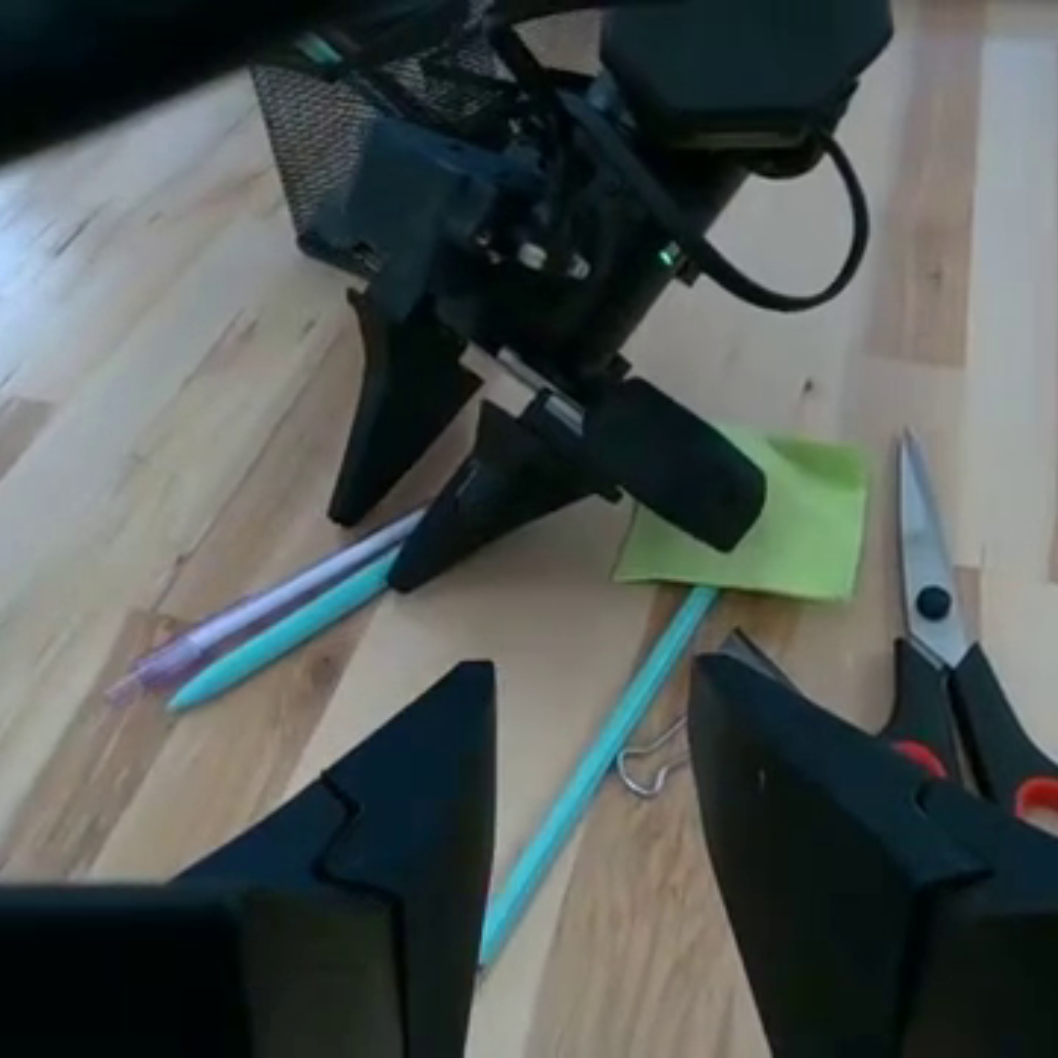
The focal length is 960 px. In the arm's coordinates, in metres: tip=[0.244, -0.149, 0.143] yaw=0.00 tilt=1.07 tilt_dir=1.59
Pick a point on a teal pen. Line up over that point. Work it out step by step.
Teal pen: pixel (360, 589)
Where the gripper would land: (582, 1048)
Offset right in the picture ≈ -0.069 m
Offset up in the picture ≈ 0.142 m
Picture right, in the arm's axes = (cos(yaw), sin(yaw)) = (cos(0.00), sin(0.00)) = (1.000, 0.000)
Picture up, in the arm's axes = (-sin(yaw), cos(yaw)) = (0.000, 1.000)
Move = offset right · picture right + offset up · picture up = -0.069 · (1.000, 0.000) + 0.142 · (0.000, 1.000) = (-0.069, 0.142) m
New position = tip + move = (0.244, -0.149) + (-0.069, 0.142) = (0.175, -0.007) m
Length of the move = √((-0.069)² + 0.142²) = 0.158 m
Already lined up (within 0.02 m)? 0.158 ≥ 0.02, so no
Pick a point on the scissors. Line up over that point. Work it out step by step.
Scissors: pixel (953, 706)
Where the gripper would land: (582, 1048)
Offset right in the picture ≈ 0.112 m
Offset up in the picture ≈ 0.086 m
Picture right, in the arm's axes = (cos(yaw), sin(yaw)) = (cos(0.00), sin(0.00)) = (1.000, 0.000)
Picture up, in the arm's axes = (-sin(yaw), cos(yaw)) = (0.000, 1.000)
Move = offset right · picture right + offset up · picture up = 0.112 · (1.000, 0.000) + 0.086 · (0.000, 1.000) = (0.112, 0.086) m
New position = tip + move = (0.244, -0.149) + (0.112, 0.086) = (0.356, -0.063) m
Length of the move = √(0.112² + 0.086²) = 0.141 m
Already lined up (within 0.02 m)? 0.141 ≥ 0.02, so no
